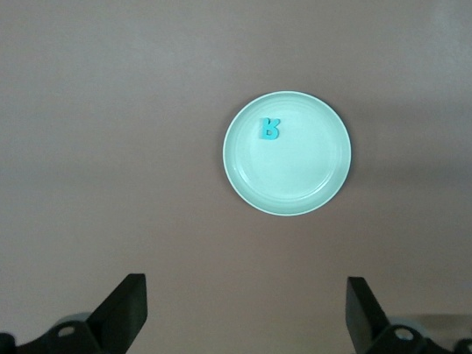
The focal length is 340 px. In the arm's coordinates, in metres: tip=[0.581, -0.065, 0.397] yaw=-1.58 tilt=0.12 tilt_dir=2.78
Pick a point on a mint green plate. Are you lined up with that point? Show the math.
Mint green plate: pixel (286, 145)
Where the gripper would land: (272, 153)
Gap right in the picture: about 0.023 m
Gap up in the picture: about 0.012 m
Picture right, in the arm's axes = (cos(yaw), sin(yaw)) = (cos(-1.58), sin(-1.58)) = (-0.009, -1.000)
Picture up, in the arm's axes = (-sin(yaw), cos(yaw)) = (1.000, -0.009)
Move = gap right * picture right + gap up * picture up = 0.023 * (-0.009, -1.000) + 0.012 * (1.000, -0.009) = (0.012, -0.023) m
Target = tip + move = (0.581, -0.065) + (0.012, -0.023) = (0.593, -0.088) m
Length of the move = sqrt(0.012^2 + (-0.023)^2) = 0.026 m
Lined up (within 0.02 m)? 0.026 >= 0.02, so no
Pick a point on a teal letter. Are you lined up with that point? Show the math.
Teal letter: pixel (270, 132)
Where the gripper would land: (272, 153)
Gap right in the picture: about -0.002 m
Gap up in the picture: about 0.035 m
Picture right, in the arm's axes = (cos(yaw), sin(yaw)) = (cos(-1.58), sin(-1.58)) = (-0.009, -1.000)
Picture up, in the arm's axes = (-sin(yaw), cos(yaw)) = (1.000, -0.009)
Move = gap right * picture right + gap up * picture up = -0.002 * (-0.009, -1.000) + 0.035 * (1.000, -0.009) = (0.035, 0.002) m
Target = tip + move = (0.581, -0.065) + (0.035, 0.002) = (0.616, -0.063) m
Length of the move = sqrt(0.035^2 + 0.002^2) = 0.035 m
Lined up (within 0.02 m)? 0.035 >= 0.02, so no
